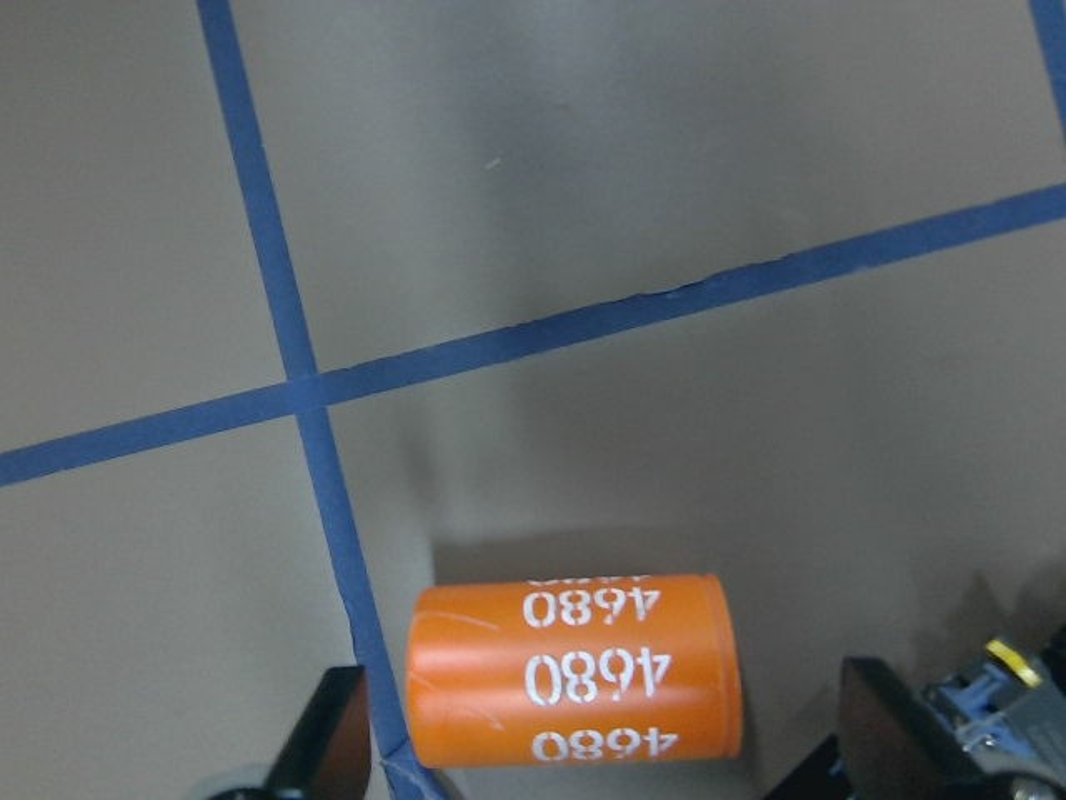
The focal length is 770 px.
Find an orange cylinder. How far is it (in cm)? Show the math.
Position in the image: (575, 670)
Endpoints: (406, 679), (737, 664)
Apparent size = sqrt((737 - 406)^2 + (679 - 664)^2) = 331 px
Real size ≈ 8.0 cm
Distance = focal length * real size / apparent size = 770 * 8.0 / 331 = 18.6 cm
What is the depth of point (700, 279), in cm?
22.9
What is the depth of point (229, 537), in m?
0.237
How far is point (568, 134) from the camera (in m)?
0.231
